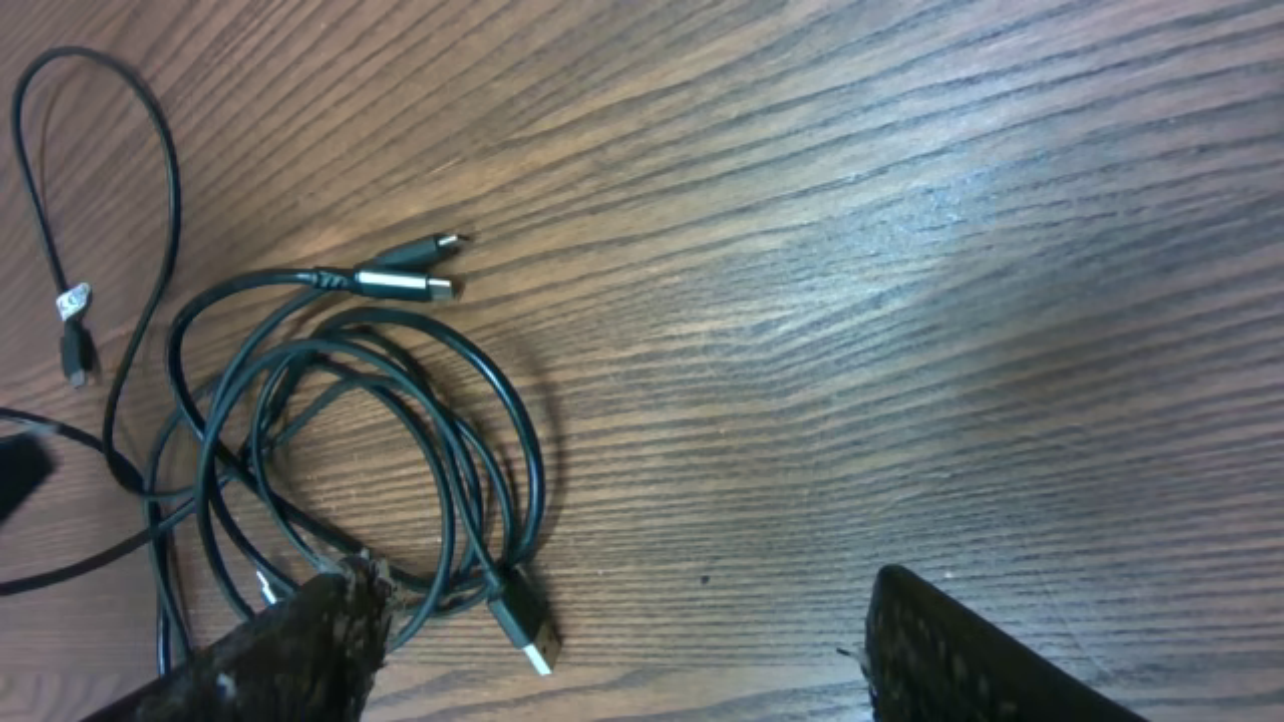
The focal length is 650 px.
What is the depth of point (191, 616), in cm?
29.6
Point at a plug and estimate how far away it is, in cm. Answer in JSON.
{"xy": [518, 608], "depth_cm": 19.9}
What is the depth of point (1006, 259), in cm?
14.2
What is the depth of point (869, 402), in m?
0.16
